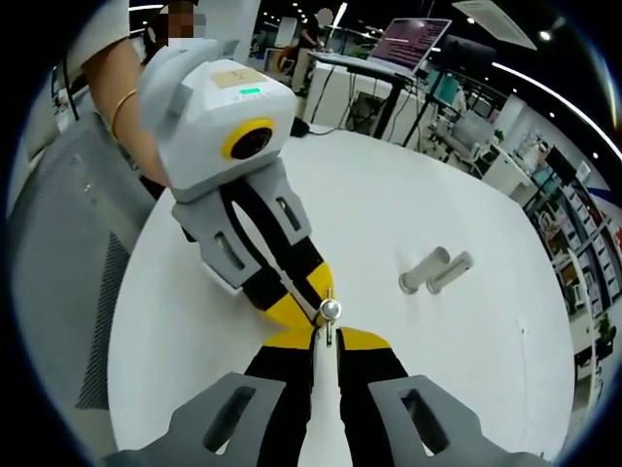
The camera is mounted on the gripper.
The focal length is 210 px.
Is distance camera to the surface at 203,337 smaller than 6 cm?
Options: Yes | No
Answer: No
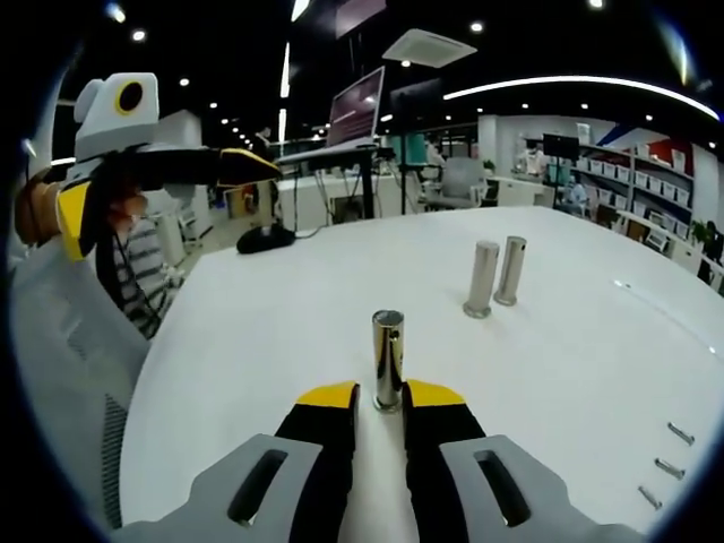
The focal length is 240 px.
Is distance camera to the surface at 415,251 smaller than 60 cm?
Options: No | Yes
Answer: Yes
